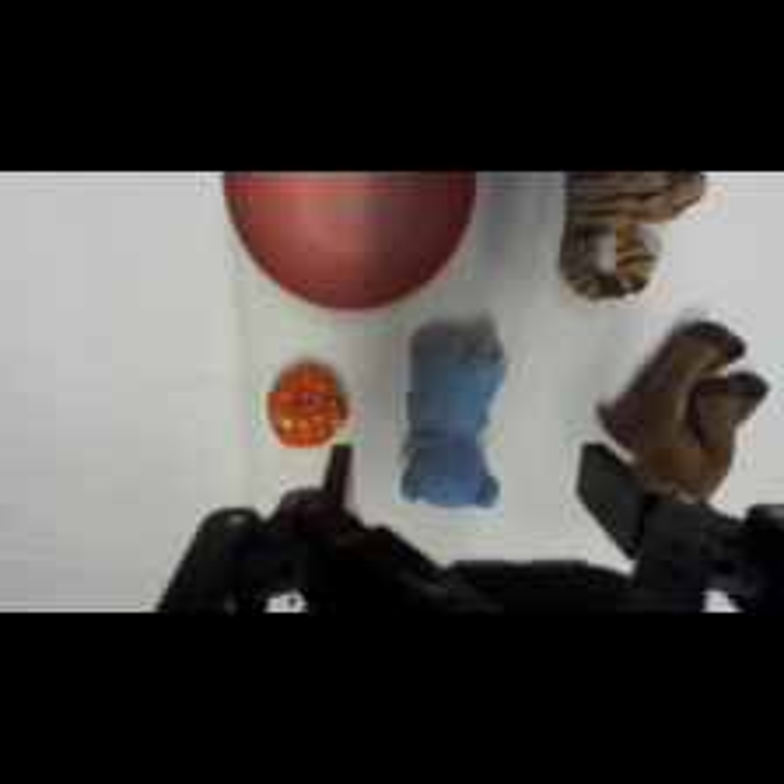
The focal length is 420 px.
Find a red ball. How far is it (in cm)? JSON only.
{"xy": [306, 404], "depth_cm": 35.2}
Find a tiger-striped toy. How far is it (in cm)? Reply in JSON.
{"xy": [621, 229], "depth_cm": 30.2}
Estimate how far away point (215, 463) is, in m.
0.427
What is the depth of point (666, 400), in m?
0.361
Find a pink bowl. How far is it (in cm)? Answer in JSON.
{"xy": [351, 232], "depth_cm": 34.6}
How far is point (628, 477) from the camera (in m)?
0.123
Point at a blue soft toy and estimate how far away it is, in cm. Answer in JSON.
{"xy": [453, 418], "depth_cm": 35.0}
